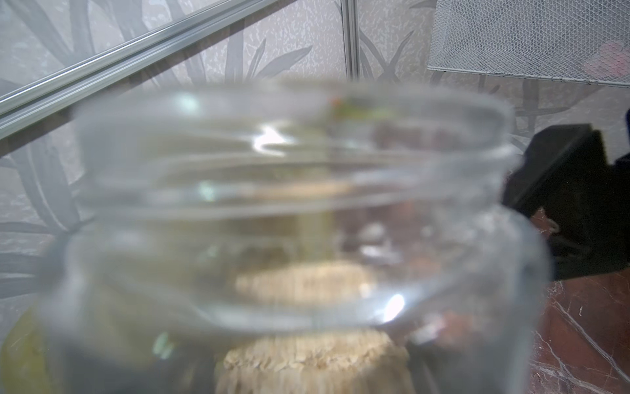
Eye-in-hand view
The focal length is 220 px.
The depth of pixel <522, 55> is 43.5 cm.
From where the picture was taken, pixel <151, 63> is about 32.7 cm away.
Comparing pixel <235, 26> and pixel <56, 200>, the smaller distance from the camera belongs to pixel <56, 200>.
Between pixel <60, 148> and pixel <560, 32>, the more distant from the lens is pixel <560, 32>.
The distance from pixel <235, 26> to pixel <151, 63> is 18.8 cm.
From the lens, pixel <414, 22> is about 56.4 cm away.
